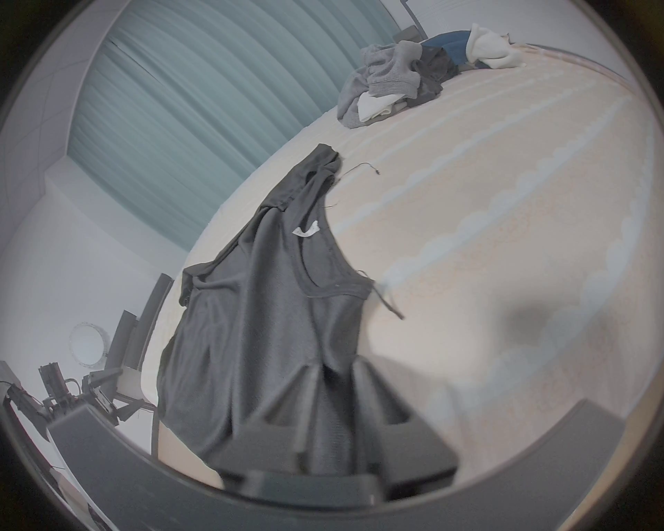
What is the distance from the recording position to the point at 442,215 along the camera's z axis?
0.109m

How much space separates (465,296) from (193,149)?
6.786 feet

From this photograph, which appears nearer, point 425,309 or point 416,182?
point 425,309

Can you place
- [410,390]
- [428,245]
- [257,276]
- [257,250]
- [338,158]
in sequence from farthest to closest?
1. [338,158]
2. [257,250]
3. [257,276]
4. [428,245]
5. [410,390]

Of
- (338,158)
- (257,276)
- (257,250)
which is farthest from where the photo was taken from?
(338,158)

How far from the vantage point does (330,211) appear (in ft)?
0.633

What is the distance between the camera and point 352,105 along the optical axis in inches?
12.26

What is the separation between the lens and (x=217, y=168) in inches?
55.20

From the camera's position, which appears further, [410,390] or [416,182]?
[416,182]

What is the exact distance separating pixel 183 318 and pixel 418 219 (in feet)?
1.613

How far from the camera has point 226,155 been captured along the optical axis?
4.356 feet

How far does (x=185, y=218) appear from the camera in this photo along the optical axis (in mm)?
1747

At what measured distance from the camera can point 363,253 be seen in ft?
0.441

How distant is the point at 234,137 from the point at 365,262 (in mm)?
1775

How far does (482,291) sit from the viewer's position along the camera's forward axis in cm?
7.3

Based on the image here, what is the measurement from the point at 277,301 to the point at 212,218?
4.583ft

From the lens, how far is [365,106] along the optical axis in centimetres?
27.0

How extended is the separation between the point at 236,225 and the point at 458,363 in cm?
52.6

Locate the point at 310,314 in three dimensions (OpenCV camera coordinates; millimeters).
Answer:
(-15, 35, 125)

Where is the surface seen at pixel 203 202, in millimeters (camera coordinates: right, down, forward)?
(-1394, -693, 1641)

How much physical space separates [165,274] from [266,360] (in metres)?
2.657

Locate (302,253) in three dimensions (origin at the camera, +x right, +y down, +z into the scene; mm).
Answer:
(-28, -11, 173)

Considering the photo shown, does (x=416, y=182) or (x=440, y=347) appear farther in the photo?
(x=416, y=182)
